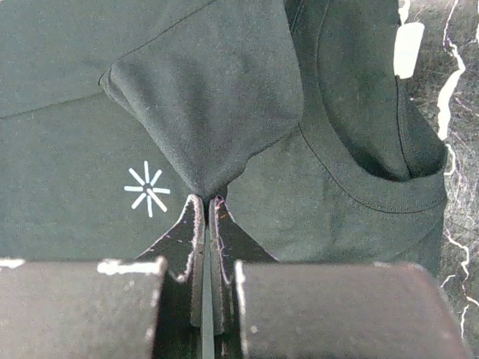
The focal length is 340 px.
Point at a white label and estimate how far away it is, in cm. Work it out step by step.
Pixel: (410, 32)
Edge pixels: (400, 77), (412, 23)
Size in pixels = √((412 − 400)² + (77 − 23)²) = 55 px
True size ≈ 3.2 cm
Distance from the camera = focal length × true size ÷ size in pixels = 340 × 3.2 ÷ 55 = 19.8 cm
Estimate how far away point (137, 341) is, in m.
0.031
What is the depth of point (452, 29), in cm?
20.4
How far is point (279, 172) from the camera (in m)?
0.255
